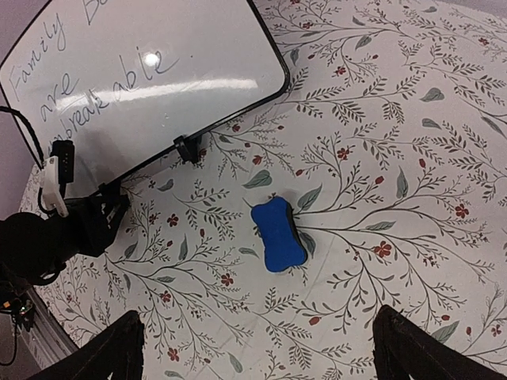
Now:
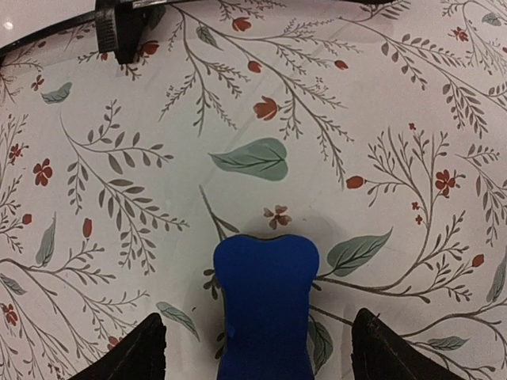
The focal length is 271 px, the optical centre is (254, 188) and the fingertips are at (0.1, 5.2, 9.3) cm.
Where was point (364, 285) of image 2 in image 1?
[318, 210]
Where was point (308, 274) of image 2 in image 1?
[284, 208]
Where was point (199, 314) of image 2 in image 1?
[256, 246]
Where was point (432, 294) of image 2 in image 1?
[356, 204]
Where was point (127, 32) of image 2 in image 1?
[191, 149]
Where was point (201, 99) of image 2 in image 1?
[232, 166]
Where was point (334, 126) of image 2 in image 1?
[284, 154]
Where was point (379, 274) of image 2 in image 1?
[322, 203]
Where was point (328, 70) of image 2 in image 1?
[276, 132]
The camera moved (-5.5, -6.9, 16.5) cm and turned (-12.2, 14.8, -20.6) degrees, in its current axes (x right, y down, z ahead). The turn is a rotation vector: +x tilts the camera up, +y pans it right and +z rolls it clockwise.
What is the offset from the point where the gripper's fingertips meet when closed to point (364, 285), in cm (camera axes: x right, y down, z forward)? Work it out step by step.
Match in image 1: (318, 210)
Lens distortion: noticeable, but triangulation still works here
Without the rotation = (318, 210) rotated by (12.2, -14.8, 20.6) degrees = (247, 161)
Shift in y = 161 - 285 = -124 px
Pixels from centre = 161 - 188 = -27 px
Depth = (focal length · move down - pixels from centre · move ahead) / shift = (271 · (-6.9) - (-27) · 16.5) / (-124) = (-1869.9 - (-445.5)) / (-124) = -1424.4 / (-124) = 11.5 cm
Right of the camera ≈ 5.2 cm
Down from the camera ≈ 4.6 cm
Offset = (right, down, depth) - fingertips = (5.2, 4.6, 11.5) - (0.1, 5.2, 9.3) = (5.1, -0.6, 2.2) cm
Between the fingers? no
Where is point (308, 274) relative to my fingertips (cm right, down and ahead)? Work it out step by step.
Match in image 1: (284, 208)
Lens distortion: small
Without the rotation = (284, 208) rotated by (12.2, -14.8, 20.6) degrees = (216, 148)
Shift in y = 148 - 274 = -126 px
Pixels from centre = 148 - 188 = -40 px
Depth = (focal length · move down - pixels from centre · move ahead) / shift = (271 · (-6.9) - (-40) · 16.5) / (-126) = (-1869.9 - (-660)) / (-126) = -1209.9 / (-126) = 9.6 cm
Right of the camera ≈ 2.0 cm
Down from the camera ≈ 3.2 cm
Offset = (right, down, depth) - fingertips = (2.0, 3.2, 9.6) - (0.1, 5.2, 9.3) = (1.9, -2.0, 0.3) cm
Between the fingers? maybe
